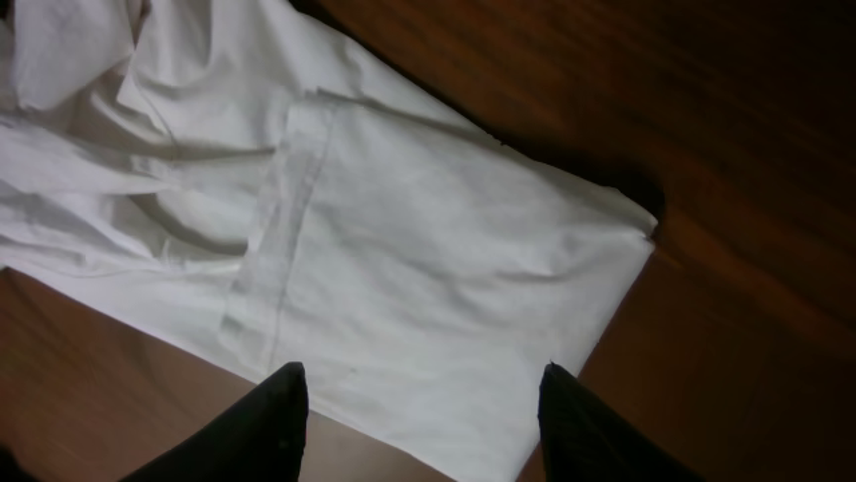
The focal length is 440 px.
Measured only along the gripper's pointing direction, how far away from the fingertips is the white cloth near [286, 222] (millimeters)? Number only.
160

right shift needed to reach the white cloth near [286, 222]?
No

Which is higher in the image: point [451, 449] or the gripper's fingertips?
The gripper's fingertips

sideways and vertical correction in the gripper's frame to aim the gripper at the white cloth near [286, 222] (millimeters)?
81 to the left; 25 down

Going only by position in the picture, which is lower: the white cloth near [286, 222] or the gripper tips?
The gripper tips

